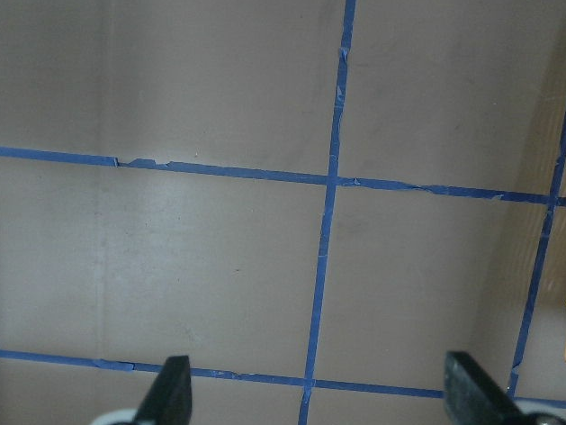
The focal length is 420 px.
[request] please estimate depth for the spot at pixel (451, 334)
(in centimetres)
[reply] Depth: 47.2 centimetres.
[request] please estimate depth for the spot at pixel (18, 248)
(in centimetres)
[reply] Depth: 46.9 centimetres.
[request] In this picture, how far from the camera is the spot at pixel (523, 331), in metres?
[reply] About 0.469 metres.
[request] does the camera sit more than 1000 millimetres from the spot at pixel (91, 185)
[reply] No
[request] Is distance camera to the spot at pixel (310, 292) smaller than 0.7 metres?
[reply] Yes
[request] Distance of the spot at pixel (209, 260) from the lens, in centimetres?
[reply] Maybe 46.4 centimetres.
